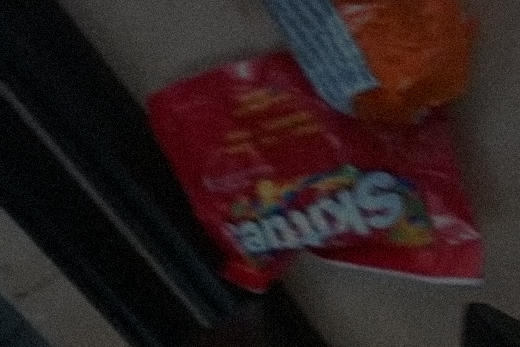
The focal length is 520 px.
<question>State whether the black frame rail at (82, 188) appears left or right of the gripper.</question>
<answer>Left.</answer>
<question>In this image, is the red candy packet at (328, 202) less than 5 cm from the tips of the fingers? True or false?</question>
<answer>True.</answer>
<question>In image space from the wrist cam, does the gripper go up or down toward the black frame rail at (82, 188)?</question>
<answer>Up.</answer>
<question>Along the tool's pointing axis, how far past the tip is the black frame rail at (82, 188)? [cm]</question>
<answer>Roughly 7.3 cm.</answer>
